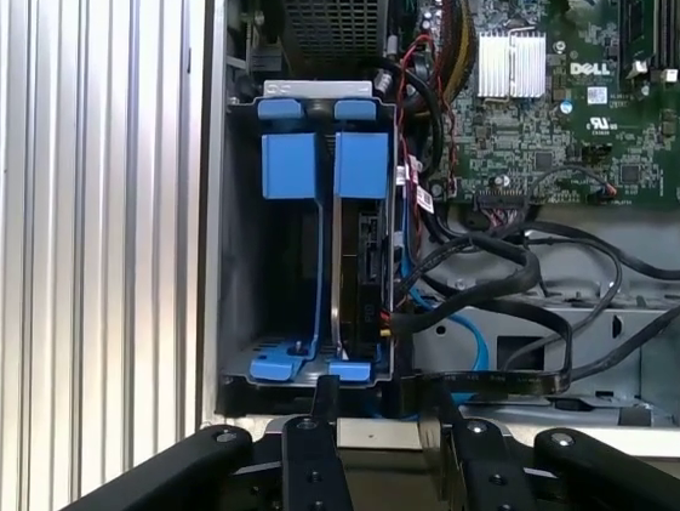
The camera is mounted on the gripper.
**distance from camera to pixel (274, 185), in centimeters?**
I'd estimate 19.3 cm.

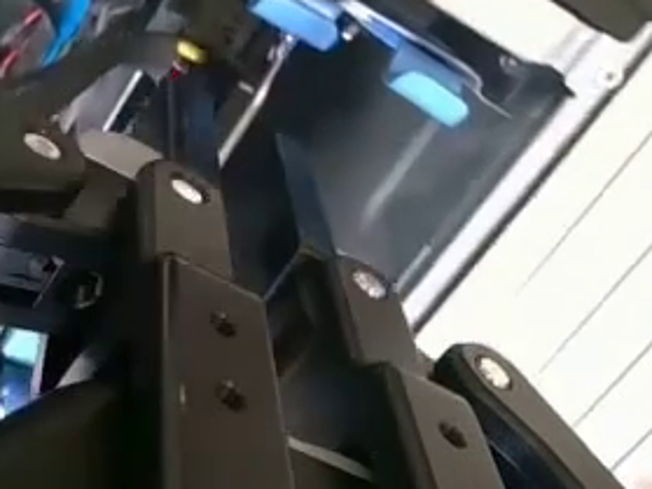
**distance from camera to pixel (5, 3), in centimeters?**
I'd estimate 28.7 cm.

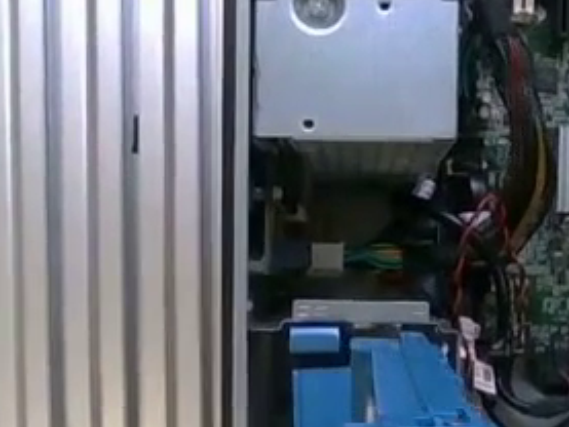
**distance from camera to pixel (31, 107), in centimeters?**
I'd estimate 43.6 cm.

